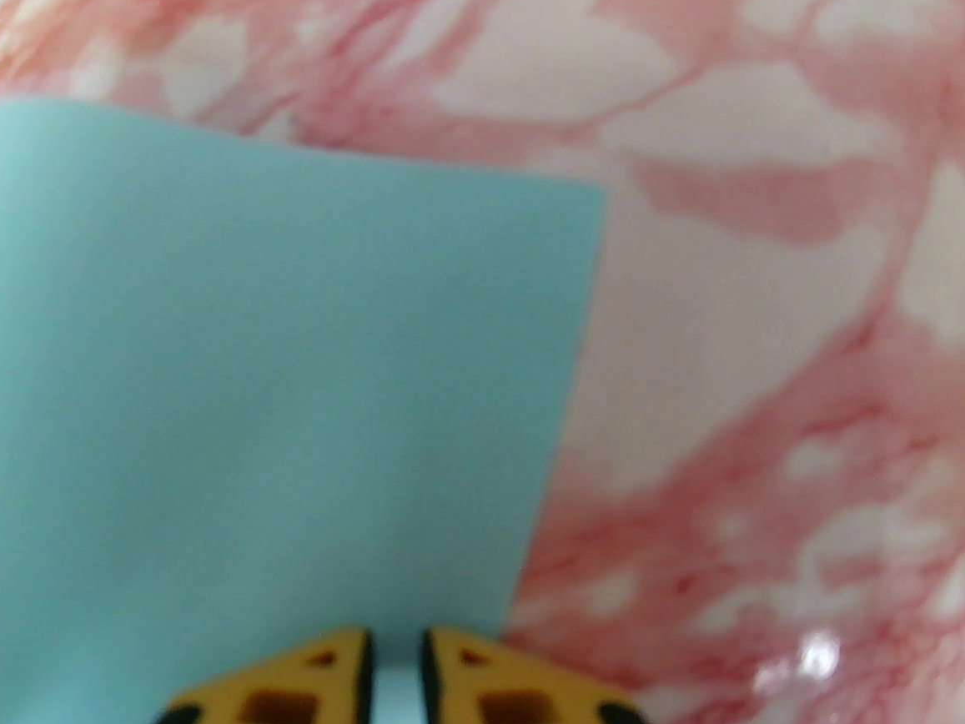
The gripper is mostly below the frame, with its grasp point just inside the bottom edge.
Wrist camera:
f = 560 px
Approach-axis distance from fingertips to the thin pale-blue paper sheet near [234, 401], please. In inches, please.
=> 0.8 inches
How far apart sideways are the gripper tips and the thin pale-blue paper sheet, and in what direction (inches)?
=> left 1.2 inches
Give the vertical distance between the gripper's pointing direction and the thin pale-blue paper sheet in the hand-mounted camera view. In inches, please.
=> up 1.6 inches
